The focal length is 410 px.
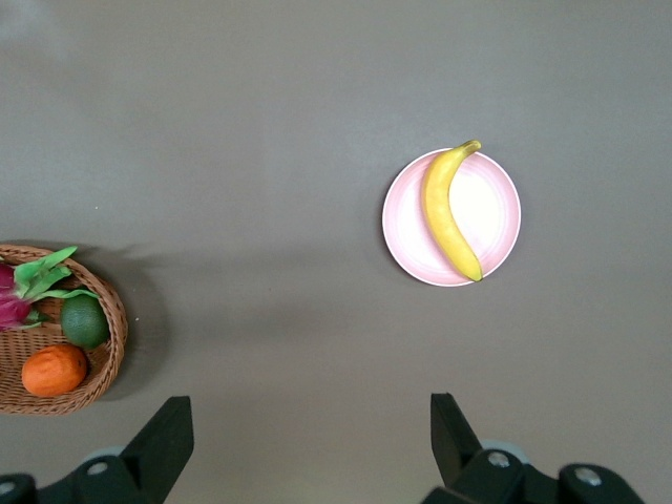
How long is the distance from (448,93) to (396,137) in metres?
0.09

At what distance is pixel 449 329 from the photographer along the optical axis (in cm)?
62.2

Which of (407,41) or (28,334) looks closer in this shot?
(407,41)

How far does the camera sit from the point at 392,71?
1.872ft

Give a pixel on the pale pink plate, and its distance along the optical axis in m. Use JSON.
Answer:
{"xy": [491, 215], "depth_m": 0.584}

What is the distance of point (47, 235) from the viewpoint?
61.3 cm

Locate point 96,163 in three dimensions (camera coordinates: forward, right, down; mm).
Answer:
(596, -359, -134)

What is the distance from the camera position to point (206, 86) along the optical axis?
57.8cm

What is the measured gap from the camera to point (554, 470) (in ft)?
2.14

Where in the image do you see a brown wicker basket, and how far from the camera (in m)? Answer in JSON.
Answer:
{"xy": [110, 315], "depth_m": 0.555}

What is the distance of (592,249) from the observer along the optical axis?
600 mm

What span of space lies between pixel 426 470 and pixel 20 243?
28.78 inches

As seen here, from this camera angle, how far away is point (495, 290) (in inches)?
24.09

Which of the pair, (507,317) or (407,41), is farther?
(507,317)

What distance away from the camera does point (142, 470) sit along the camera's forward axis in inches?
4.45

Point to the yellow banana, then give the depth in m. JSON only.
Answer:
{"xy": [445, 211], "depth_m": 0.555}

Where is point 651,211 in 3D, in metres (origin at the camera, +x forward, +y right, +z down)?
(0.591, 0.459, -0.062)

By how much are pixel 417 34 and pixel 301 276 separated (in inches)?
15.06

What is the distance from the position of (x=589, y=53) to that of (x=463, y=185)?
0.25 metres
